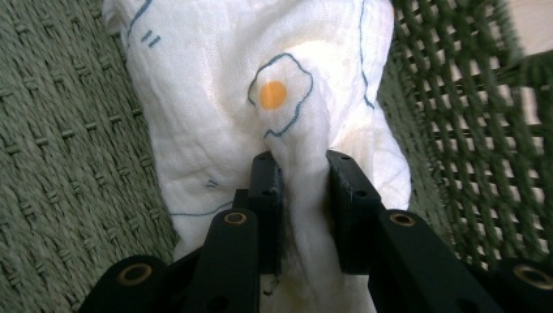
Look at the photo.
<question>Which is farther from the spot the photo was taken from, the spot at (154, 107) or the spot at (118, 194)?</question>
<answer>the spot at (118, 194)</answer>
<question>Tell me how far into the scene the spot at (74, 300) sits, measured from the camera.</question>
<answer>12.8 cm</answer>
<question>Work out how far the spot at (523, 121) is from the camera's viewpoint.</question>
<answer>13.1 cm</answer>
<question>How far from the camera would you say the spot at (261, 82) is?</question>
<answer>9.3 cm</answer>
